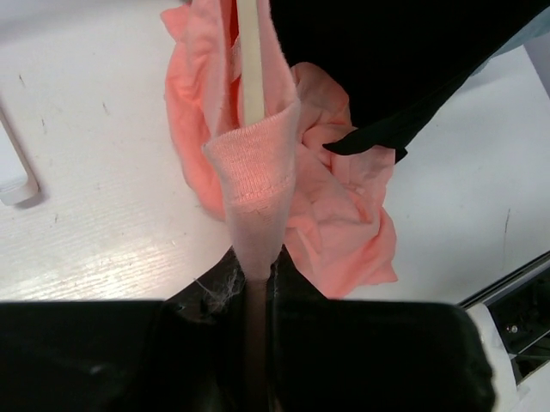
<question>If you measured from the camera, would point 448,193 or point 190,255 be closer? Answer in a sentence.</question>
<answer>The nearer one is point 190,255.</answer>
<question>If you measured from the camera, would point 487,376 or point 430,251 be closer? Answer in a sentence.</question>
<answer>The nearer one is point 487,376.</answer>
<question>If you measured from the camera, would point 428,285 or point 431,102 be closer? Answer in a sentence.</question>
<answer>The nearer one is point 431,102.</answer>
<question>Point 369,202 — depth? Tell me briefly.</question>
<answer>411 millimetres from the camera.</answer>
